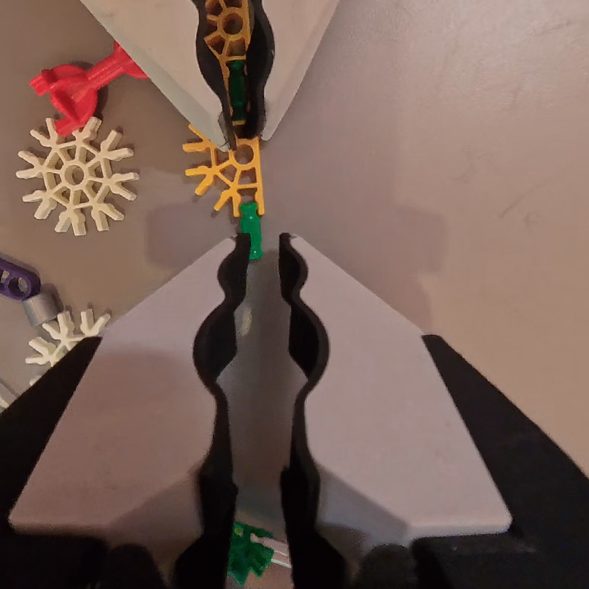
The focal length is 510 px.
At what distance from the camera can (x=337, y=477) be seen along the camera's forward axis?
7.0cm

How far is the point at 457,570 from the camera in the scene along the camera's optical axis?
61mm

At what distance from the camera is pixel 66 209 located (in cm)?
15.8

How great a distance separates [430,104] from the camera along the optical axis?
15.8 cm

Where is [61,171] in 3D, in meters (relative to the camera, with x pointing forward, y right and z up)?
(0.155, -0.075, 0.039)

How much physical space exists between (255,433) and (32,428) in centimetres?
10.8

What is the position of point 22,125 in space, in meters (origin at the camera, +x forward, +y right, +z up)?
(0.158, -0.090, 0.055)

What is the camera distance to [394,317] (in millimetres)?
102

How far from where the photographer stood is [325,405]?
0.265ft

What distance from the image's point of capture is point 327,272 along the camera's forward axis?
0.114 metres

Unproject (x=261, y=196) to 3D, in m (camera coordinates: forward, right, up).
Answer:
(0.157, -0.011, 0.031)

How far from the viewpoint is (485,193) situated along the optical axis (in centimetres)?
16.2

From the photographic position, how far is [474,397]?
3.31 inches
